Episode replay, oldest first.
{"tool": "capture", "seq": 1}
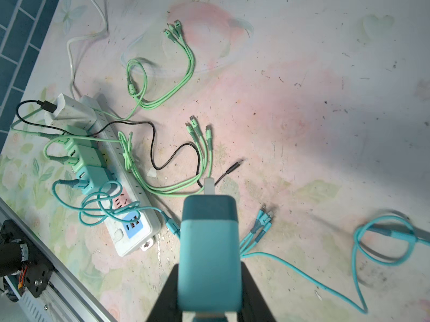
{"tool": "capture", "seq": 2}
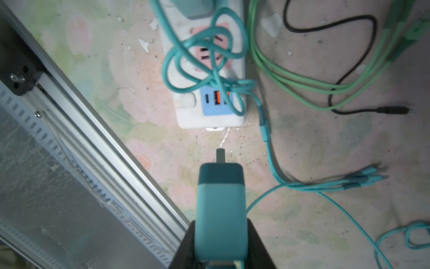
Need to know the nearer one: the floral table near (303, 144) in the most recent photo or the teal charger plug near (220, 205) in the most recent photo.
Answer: The teal charger plug.
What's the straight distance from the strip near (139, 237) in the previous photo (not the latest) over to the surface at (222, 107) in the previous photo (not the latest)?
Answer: Roughly 0.237 m.
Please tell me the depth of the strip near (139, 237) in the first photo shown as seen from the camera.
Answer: Roughly 0.278 m.
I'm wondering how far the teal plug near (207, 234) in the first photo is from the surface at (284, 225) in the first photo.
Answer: Roughly 0.208 m.
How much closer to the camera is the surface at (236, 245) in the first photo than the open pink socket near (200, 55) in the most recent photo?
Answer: 0.067 m.
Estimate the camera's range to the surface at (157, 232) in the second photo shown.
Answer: Roughly 0.303 m.
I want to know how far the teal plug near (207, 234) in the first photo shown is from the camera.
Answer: Roughly 0.076 m.
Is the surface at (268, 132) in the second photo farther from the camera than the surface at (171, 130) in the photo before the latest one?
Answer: Nope.
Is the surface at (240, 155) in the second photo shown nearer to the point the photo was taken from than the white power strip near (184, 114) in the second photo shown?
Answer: Nope.
